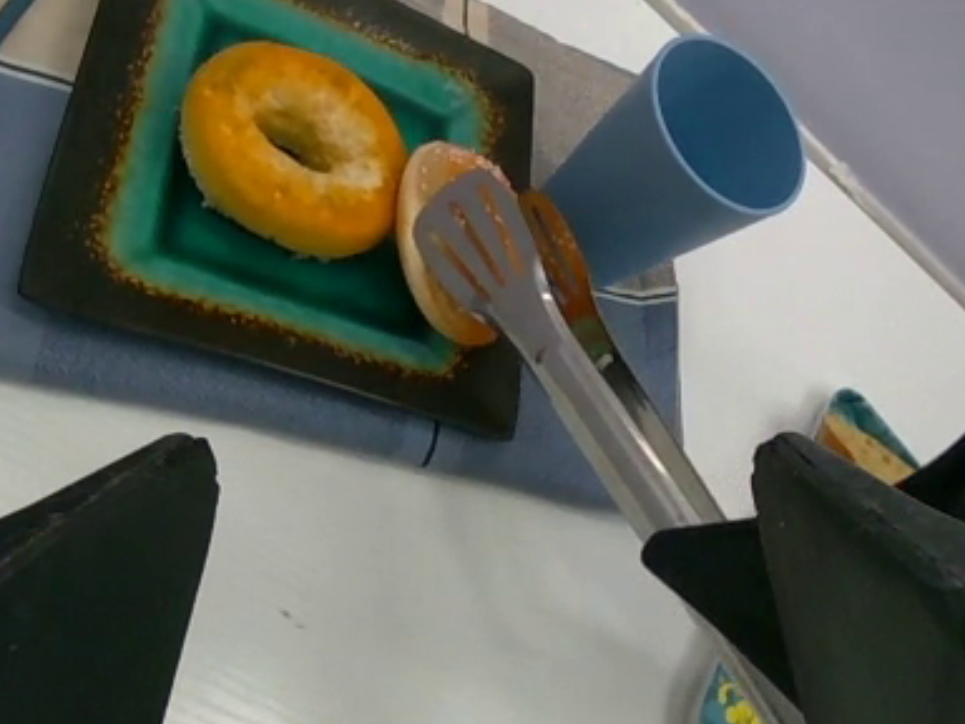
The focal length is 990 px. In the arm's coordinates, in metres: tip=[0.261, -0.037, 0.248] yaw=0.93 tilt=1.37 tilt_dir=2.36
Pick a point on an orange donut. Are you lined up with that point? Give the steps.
Orange donut: at (295, 152)
Going straight down, the gripper lands at: (89, 646)
Gap right in the picture ≈ 0.038 m
Gap up in the picture ≈ 0.193 m
Picture right, in the arm's axes = (cos(yaw), sin(yaw)) = (cos(0.93), sin(0.93)) = (0.598, 0.802)
Picture up, in the arm's axes = (-sin(yaw), cos(yaw)) = (-0.802, 0.598)
Move = gap right · picture right + gap up · picture up = 0.038 · (0.598, 0.802) + 0.193 · (-0.802, 0.598) = (-0.132, 0.146) m
Goal = tip + move = (0.261, -0.037) + (-0.132, 0.146) = (0.129, 0.109) m
Length of the move = √((-0.132)² + 0.146²) = 0.197 m
Lined up (within 0.02 m)? 0.197 ≥ 0.02, so no
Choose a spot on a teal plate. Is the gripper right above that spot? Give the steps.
Teal plate: at (126, 252)
Going straight down, the gripper lands at: (89, 646)
Gap right in the picture ≈ -0.014 m, ignoring height (the point only appears right of the landing spot because of the viewpoint)
Gap up in the picture ≈ 0.136 m
Picture right, in the arm's axes = (cos(yaw), sin(yaw)) = (cos(0.93), sin(0.93)) = (0.598, 0.802)
Picture up, in the arm's axes = (-sin(yaw), cos(yaw)) = (-0.802, 0.598)
Move = gap right · picture right + gap up · picture up = -0.014 · (0.598, 0.802) + 0.136 · (-0.802, 0.598) = (-0.117, 0.070) m
Goal = tip + move = (0.261, -0.037) + (-0.117, 0.070) = (0.144, 0.033) m
Length of the move = √((-0.117)² + 0.070²) = 0.136 m
Lined up (within 0.02 m)? 0.136 ≥ 0.02, so no
